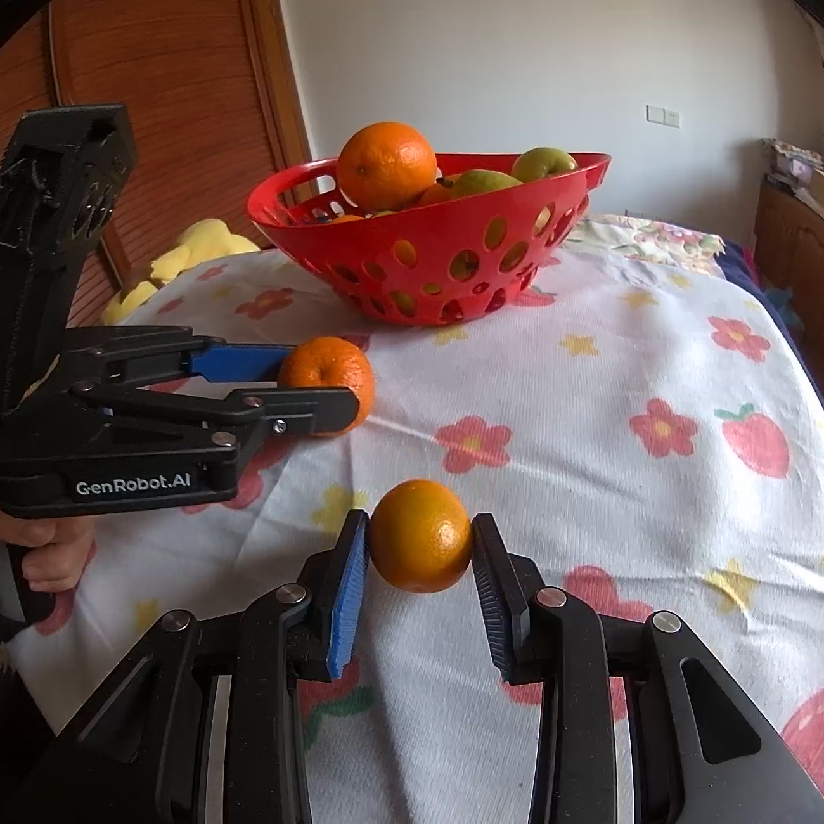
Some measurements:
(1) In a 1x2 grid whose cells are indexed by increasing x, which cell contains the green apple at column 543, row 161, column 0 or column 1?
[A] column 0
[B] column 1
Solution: [B]
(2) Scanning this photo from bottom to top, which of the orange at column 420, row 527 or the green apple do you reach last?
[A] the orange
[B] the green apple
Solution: [B]
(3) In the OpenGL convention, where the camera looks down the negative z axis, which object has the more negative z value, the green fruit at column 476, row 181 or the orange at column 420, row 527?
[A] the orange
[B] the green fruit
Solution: [B]
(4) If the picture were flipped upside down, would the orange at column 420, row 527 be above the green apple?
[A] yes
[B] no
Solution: [A]
